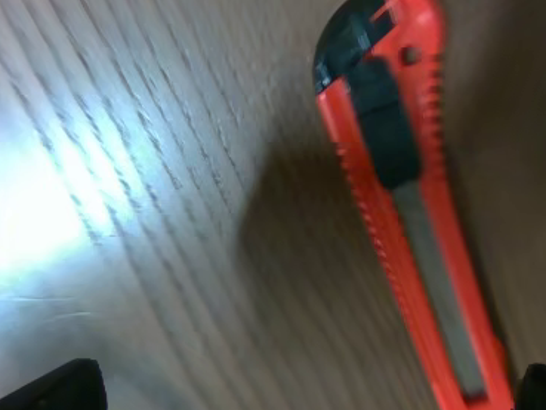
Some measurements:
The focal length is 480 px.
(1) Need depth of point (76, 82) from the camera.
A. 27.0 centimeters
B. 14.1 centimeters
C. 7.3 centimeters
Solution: B
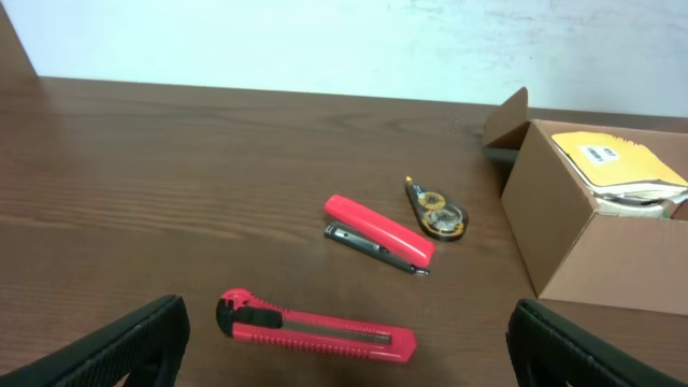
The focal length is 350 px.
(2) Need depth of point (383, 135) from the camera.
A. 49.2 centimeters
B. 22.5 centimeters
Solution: A
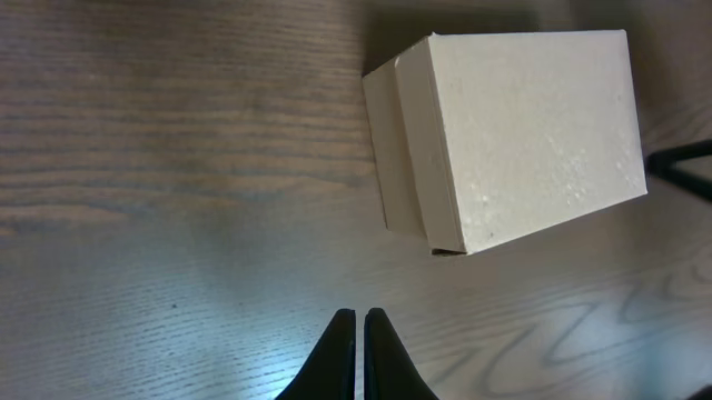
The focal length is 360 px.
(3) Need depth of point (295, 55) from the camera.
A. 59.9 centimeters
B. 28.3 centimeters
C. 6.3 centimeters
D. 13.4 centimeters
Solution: B
